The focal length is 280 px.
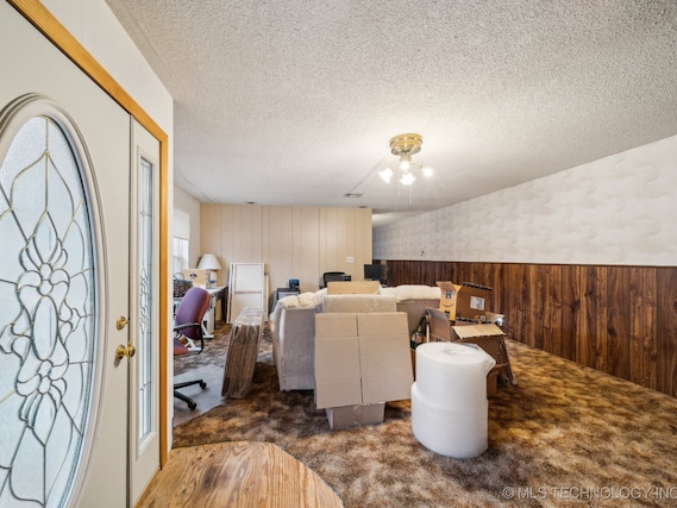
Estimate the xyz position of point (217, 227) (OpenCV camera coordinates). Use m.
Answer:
(-2.57, -0.55, 5.87)

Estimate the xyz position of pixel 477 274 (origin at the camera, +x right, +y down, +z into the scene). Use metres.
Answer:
(2.50, 0.36, 4.97)

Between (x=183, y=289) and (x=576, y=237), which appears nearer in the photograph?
(x=576, y=237)

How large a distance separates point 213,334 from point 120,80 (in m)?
4.01

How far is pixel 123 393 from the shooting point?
1.30m

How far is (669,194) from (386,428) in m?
3.35

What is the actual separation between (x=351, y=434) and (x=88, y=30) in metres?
2.63

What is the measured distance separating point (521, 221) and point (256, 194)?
14.3 ft

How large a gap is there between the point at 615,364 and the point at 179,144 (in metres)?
5.12

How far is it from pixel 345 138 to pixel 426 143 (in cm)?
81

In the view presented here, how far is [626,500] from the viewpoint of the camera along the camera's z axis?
1488 millimetres

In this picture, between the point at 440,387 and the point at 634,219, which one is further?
the point at 634,219

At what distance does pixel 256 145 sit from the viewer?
2817 millimetres

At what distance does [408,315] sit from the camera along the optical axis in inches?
109

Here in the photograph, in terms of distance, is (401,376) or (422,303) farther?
(422,303)

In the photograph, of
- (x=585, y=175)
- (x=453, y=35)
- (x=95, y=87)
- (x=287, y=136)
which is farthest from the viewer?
(x=585, y=175)

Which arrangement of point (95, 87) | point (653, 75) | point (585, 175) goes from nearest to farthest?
1. point (95, 87)
2. point (653, 75)
3. point (585, 175)

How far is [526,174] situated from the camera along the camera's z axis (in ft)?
12.1

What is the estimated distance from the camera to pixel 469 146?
110 inches

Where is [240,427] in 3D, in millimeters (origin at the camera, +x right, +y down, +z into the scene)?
(-738, 1317, 2098)

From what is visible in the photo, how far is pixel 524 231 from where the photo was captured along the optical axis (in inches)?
161

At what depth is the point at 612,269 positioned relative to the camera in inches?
119

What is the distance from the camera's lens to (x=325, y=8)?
1.24 metres
